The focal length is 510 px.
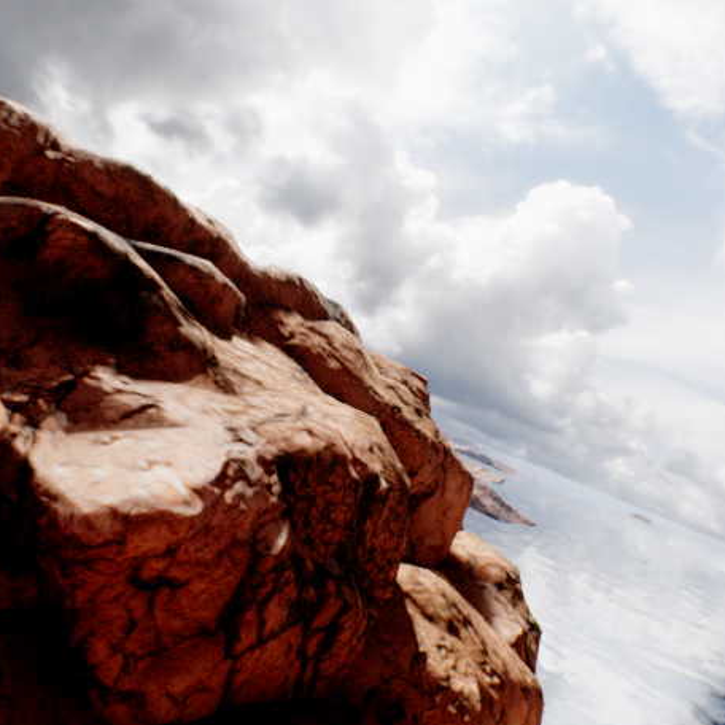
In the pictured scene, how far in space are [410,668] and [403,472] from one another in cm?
762

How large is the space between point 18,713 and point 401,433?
25037mm

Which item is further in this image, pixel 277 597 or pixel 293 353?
pixel 293 353

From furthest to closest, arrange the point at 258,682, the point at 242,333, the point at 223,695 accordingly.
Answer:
the point at 242,333
the point at 258,682
the point at 223,695

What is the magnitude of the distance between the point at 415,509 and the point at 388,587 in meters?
17.0

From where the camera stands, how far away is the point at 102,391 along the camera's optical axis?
53.9ft

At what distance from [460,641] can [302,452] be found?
1394cm

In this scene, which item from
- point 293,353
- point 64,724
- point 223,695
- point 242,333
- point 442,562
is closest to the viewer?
point 64,724

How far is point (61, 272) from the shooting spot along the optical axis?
1871 cm

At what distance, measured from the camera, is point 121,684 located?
507 inches

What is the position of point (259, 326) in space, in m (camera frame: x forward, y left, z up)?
(30.24, 6.33, 2.21)

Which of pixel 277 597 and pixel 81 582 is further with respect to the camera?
pixel 277 597

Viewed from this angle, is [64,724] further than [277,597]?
No

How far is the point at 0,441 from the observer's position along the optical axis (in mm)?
13248

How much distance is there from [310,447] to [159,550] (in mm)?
7026

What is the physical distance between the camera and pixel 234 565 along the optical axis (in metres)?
14.8

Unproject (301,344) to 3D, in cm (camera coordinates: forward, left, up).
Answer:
(3140, 395, 119)

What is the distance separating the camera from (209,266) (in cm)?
2554

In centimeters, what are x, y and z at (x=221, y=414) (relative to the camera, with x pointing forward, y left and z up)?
(1886, 537, -191)

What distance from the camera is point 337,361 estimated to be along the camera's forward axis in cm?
3355

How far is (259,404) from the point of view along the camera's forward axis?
20783mm

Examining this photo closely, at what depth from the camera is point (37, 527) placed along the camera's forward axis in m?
12.3

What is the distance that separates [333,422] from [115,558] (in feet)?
34.6
